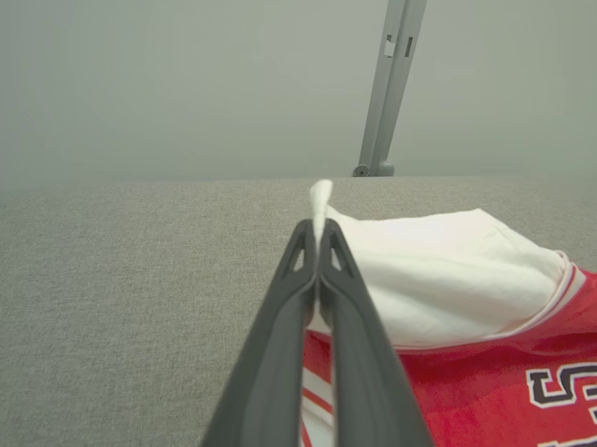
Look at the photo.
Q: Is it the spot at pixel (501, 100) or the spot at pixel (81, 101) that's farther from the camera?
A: spot at pixel (501, 100)
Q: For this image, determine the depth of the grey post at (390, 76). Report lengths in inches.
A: 22.4
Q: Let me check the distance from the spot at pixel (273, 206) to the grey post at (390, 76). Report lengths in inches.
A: 15.7
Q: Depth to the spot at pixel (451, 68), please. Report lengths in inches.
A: 22.4
